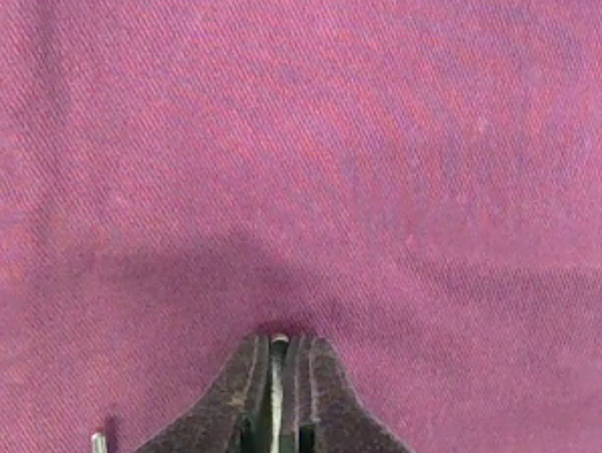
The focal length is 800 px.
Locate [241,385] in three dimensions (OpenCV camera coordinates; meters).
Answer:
(-0.009, 0.023, 0.115)

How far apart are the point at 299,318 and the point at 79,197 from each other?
4.6cm

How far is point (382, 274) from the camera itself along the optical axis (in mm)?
152

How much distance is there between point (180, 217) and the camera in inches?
5.56

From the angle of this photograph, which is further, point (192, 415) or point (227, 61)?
point (227, 61)

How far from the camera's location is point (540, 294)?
0.16 m

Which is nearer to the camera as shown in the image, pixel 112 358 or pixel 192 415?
pixel 192 415

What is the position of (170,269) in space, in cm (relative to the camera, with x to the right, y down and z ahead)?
(-2.3, 0.8, 14.3)

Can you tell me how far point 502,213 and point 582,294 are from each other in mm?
27

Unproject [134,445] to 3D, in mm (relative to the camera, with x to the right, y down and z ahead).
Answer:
(-31, 41, 149)

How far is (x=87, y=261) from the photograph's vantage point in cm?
13.9

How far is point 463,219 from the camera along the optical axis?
0.502 ft

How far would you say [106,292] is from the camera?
0.14 metres

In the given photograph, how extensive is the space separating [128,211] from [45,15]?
0.03 m

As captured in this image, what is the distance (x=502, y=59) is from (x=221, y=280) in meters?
0.07

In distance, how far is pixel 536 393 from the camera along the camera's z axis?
16.6 cm

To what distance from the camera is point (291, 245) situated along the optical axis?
147mm

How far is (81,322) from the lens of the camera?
0.14 meters

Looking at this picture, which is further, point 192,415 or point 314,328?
point 314,328

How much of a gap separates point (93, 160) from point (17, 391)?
0.04 m

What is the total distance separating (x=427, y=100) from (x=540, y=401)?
0.229 feet
